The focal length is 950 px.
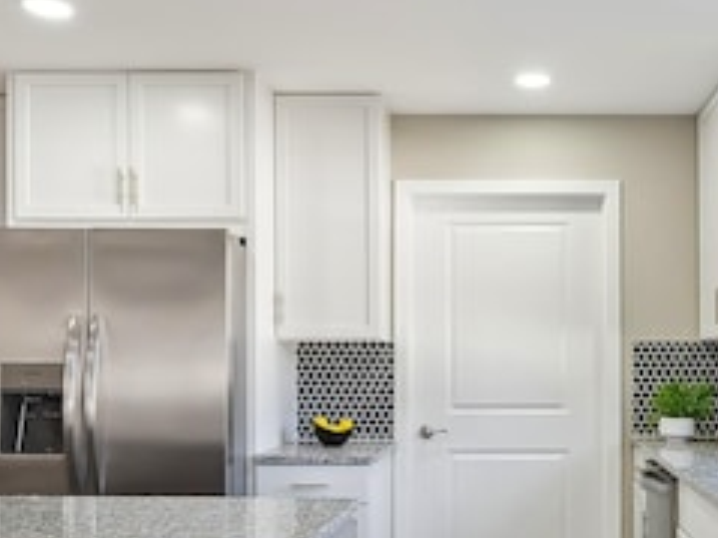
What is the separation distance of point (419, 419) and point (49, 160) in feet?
6.30

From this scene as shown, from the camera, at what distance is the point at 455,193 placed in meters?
4.52

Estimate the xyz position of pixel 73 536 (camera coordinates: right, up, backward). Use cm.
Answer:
(-58, -56, -205)

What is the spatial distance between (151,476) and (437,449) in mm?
1381

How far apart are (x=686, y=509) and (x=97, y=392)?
2.21 meters

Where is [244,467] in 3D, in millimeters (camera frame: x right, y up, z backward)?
(-432, -789, -3820)

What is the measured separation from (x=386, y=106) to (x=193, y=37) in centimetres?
101

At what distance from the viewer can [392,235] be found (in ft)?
14.8

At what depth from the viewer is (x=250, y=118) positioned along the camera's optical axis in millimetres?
4070

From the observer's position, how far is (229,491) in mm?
3688

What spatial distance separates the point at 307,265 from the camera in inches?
169

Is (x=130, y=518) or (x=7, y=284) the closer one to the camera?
(x=130, y=518)

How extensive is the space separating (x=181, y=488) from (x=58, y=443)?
0.54 metres

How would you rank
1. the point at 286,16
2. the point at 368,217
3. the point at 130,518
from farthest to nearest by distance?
1. the point at 368,217
2. the point at 286,16
3. the point at 130,518

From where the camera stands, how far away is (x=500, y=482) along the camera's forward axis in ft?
14.5

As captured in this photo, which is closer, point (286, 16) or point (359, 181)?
point (286, 16)

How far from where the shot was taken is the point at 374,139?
4.27 m

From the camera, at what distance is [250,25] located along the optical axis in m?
3.57

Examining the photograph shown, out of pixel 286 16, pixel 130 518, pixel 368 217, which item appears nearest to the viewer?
pixel 130 518

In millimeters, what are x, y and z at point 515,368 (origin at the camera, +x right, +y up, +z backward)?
(756, -477, -4478)

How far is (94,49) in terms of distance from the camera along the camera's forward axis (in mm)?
3929

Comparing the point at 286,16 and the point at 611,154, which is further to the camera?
the point at 611,154

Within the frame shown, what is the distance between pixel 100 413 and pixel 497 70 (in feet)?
6.66
